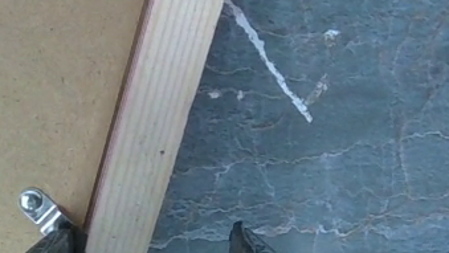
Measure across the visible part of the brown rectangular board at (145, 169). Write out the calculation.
True size ≈ 1.8 cm
Edge pixels: (105, 157), (169, 177)
Size in pixels = √((169 - 105)² + (177 - 157)²) = 67 px
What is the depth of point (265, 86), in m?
0.15
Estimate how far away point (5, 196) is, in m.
0.16
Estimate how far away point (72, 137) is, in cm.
15.6
